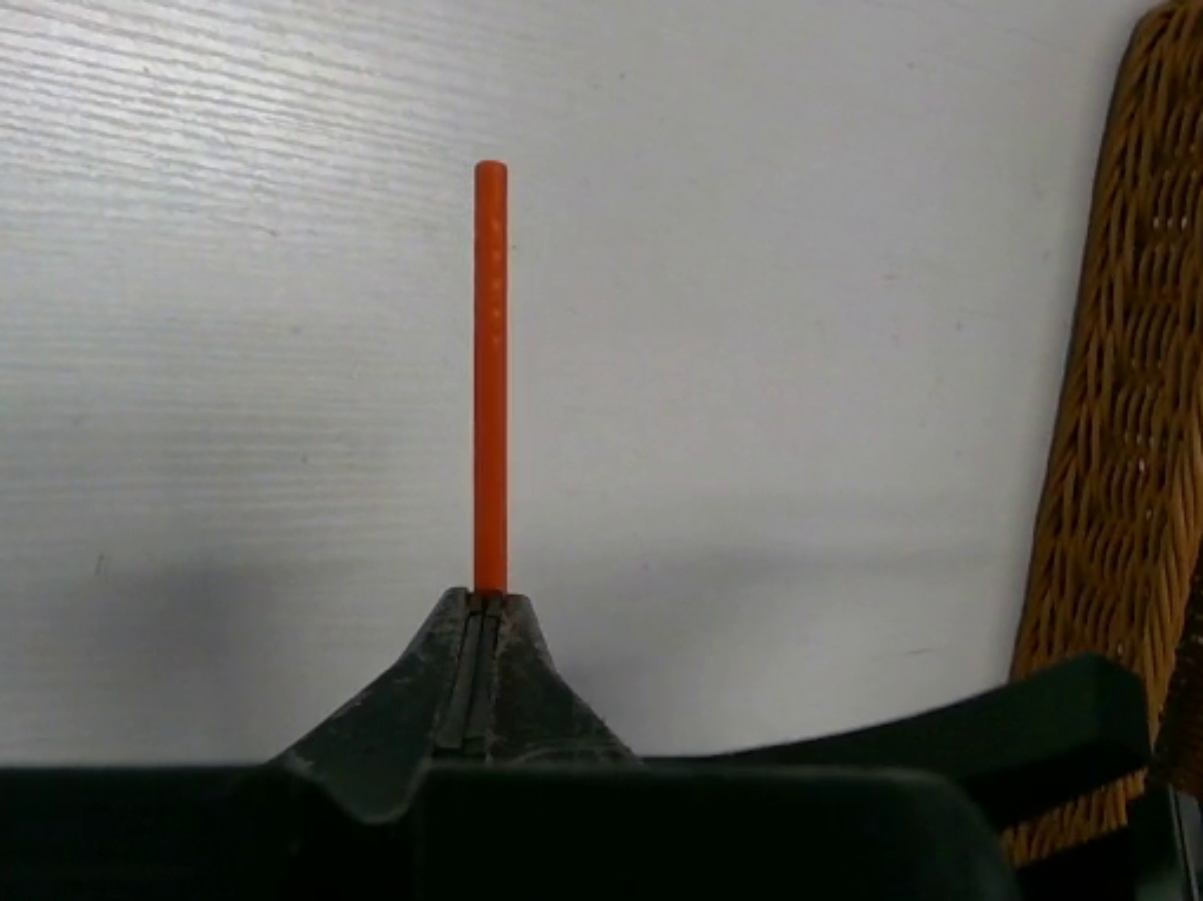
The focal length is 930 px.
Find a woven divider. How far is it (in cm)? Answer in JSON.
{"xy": [1178, 274], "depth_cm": 32.0}
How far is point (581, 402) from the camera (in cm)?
28.1
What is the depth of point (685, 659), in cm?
32.0
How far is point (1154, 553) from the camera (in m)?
0.328
